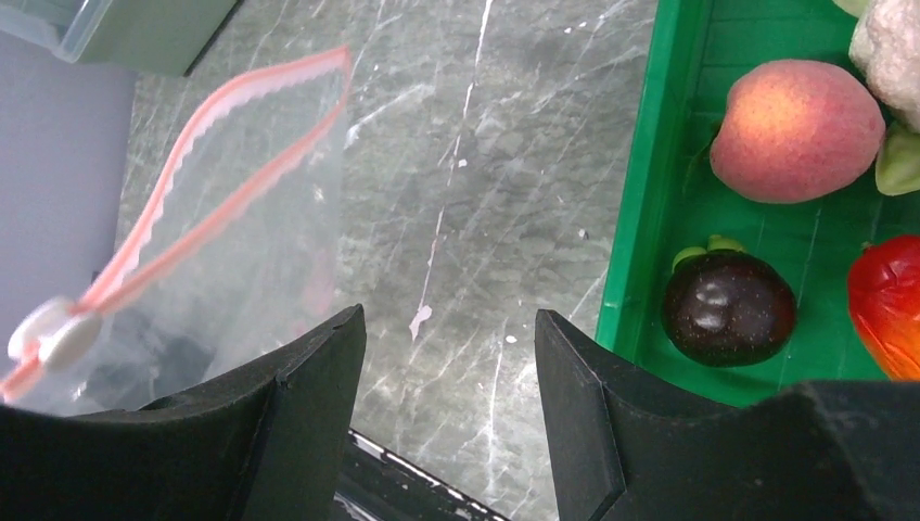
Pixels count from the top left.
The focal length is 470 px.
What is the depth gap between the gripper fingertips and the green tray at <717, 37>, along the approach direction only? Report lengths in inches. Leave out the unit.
8.1
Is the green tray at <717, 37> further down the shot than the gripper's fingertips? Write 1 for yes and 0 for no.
0
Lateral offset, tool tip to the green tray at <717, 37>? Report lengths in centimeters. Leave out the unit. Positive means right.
15.8
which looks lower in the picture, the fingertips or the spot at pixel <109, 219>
the fingertips
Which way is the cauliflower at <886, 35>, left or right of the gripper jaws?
right
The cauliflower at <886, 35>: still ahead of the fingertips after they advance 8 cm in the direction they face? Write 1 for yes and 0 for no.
1
